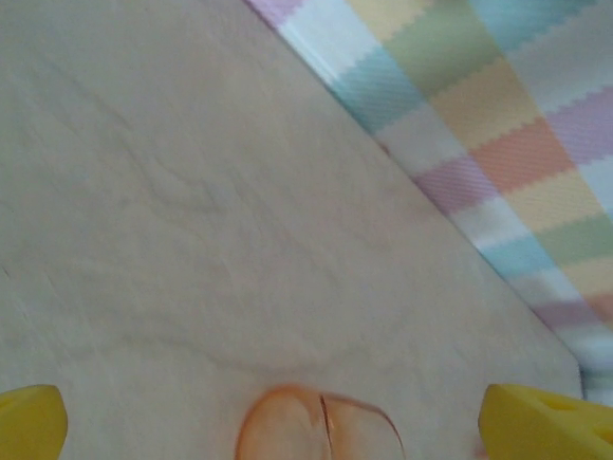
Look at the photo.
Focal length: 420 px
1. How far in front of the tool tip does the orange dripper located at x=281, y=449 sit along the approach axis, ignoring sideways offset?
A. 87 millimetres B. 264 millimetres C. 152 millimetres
C.
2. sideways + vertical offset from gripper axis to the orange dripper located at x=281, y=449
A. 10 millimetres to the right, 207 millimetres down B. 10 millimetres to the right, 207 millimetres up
A.
